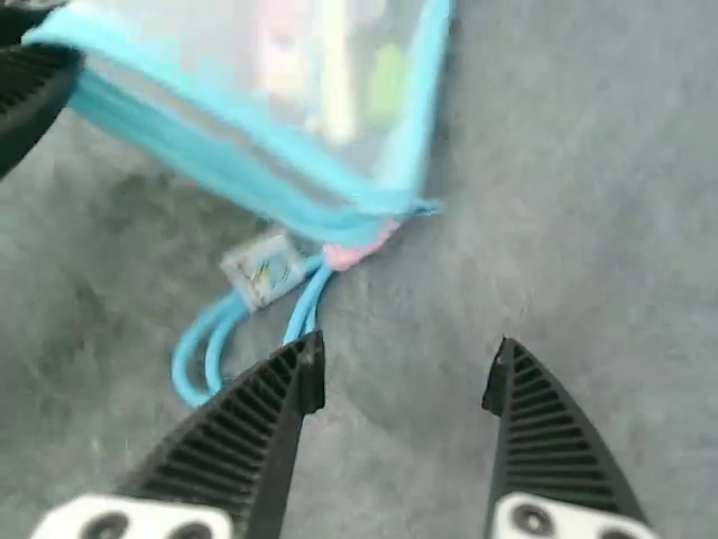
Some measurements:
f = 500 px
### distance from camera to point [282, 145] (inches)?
7.5 in

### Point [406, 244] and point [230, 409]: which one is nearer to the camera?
point [230, 409]

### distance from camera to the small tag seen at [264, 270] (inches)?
9.1 in

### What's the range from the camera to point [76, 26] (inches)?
6.2 in

